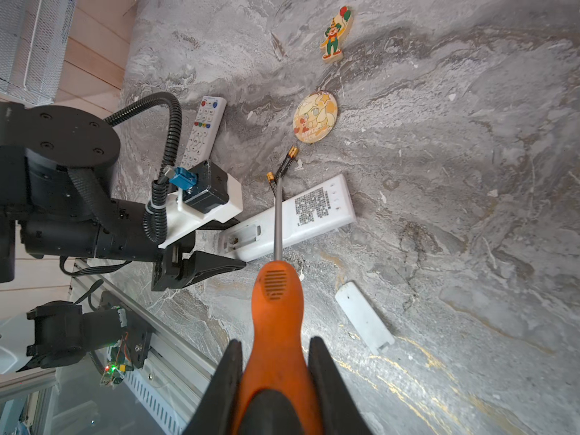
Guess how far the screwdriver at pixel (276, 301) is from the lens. 9.7 cm.
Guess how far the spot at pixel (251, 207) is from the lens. 32.8 cm.
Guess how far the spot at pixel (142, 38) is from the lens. 56.2 cm.
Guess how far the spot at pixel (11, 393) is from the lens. 56.0 cm.
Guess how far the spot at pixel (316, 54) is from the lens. 30.1 cm.
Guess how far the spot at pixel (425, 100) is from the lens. 23.6 cm.
